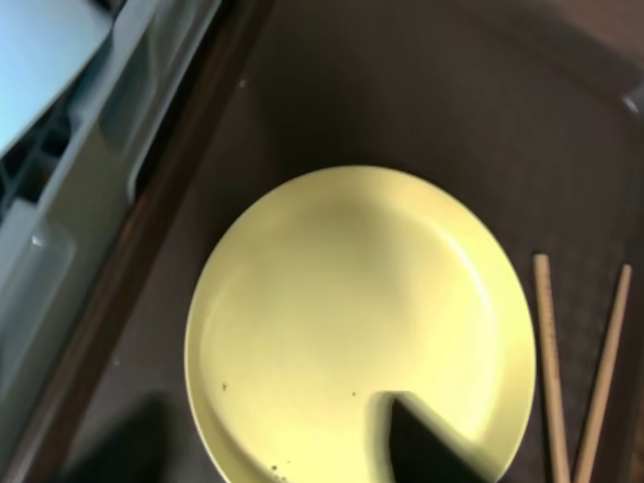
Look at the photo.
If this photo were printed on thin paper and viewed from the front, which side would the thin wooden chopstick at (x=609, y=356) be on, left or right? Right.
Which vertical edge of the picture, left or right, is nearest to the thin wooden chopstick at (x=609, y=356)? Right.
